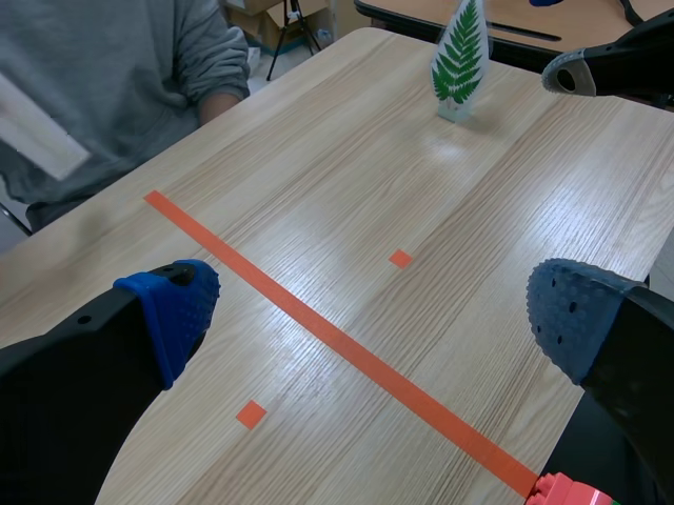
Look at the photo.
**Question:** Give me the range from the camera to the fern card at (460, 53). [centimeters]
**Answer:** 53

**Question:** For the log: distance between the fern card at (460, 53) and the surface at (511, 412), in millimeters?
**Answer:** 441

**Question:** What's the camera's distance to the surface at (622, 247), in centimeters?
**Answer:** 43

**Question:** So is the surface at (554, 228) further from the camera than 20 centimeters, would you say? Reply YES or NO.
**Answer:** YES

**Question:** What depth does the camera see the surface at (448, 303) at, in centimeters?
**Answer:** 41

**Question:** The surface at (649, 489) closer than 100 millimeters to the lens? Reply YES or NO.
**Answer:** NO

